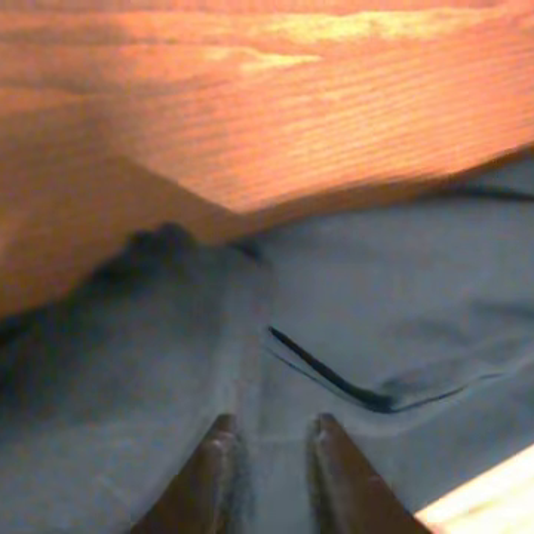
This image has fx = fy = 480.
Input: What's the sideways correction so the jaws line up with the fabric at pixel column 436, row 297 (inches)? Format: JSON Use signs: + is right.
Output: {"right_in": 3.3}
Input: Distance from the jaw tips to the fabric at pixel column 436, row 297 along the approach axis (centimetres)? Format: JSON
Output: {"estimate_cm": 14.6}
